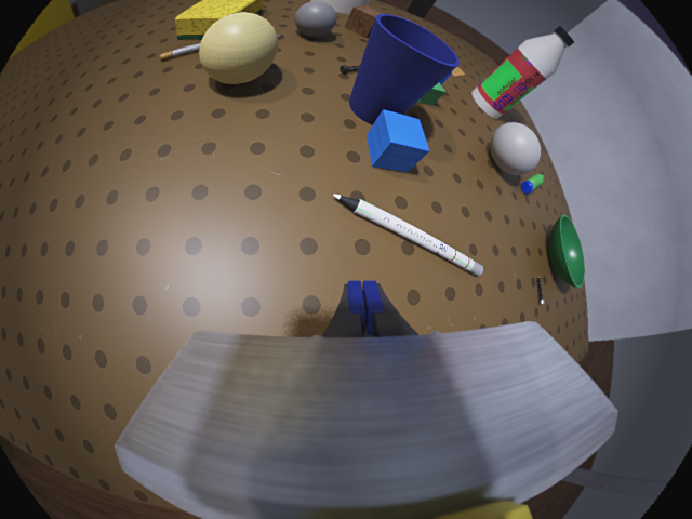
Q1. How much distance separates the camera from the ball at column 515, row 148?
A1. Close to 20.5 centimeters.

Q2. How much more must the gripper move forward for its fingers to be level with the bowl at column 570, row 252?
A2. 13.6 centimeters from the fingertips.

Q3. How far laterally do the gripper fingers have to travel to be aligned with the bowl?
A3. It comes to 34.4 centimeters to the right.

Q4. Is the block at column 396, row 142 less than 8 centimeters from the gripper's fingertips? Reply YES or NO.
A4. NO

Q5. Gripper needs to go left or right to reach the pen at column 411, row 234?
A5. Easy: right.

Q6. How far is the pen at column 411, row 234 beyond where the jaws currently end, along the gripper axis?
A6. 5.0 centimeters from the fingertips.

Q7. Relative to the hand, does the ball at column 515, row 148 fall on the left or right?
A7. Right, judging by the image.

Q8. how do i move the hand so it points straight at the bolt at column 345, row 69, left/right and up/down
A8. Approximately 0.8 centimeters to the left and 17.5 centimeters up.

